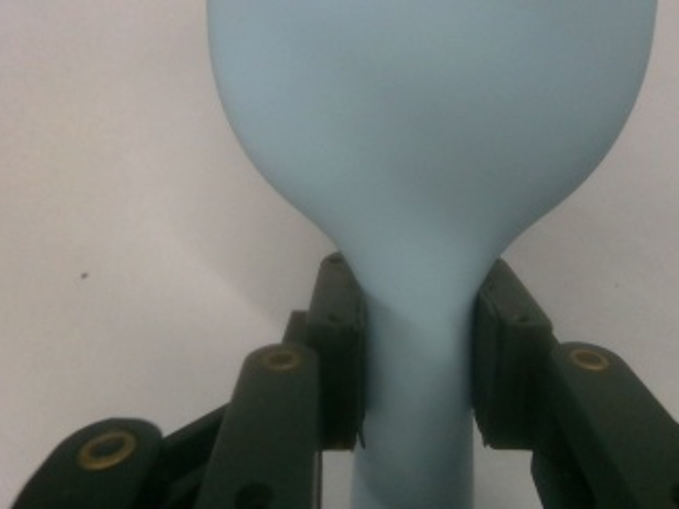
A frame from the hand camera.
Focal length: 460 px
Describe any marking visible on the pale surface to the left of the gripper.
There is a small dark speck on the otherwise plain surface.

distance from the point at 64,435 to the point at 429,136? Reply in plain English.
The real-world distance between the point at 64,435 and the point at 429,136 is approximately 154 mm.

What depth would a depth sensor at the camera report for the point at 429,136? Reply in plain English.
In this image, the depth of the point at 429,136 is roughly 72 mm.

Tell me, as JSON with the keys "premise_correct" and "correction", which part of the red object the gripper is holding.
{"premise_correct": false, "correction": "The object is light blue, not red, and the gripper is holding its narrow part."}

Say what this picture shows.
A dark gripper holds a smooth light blue object, possibly a spatula or spoon, by its narrow part above a plain pale surface.

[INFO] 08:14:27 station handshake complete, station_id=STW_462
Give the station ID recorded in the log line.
STW_462

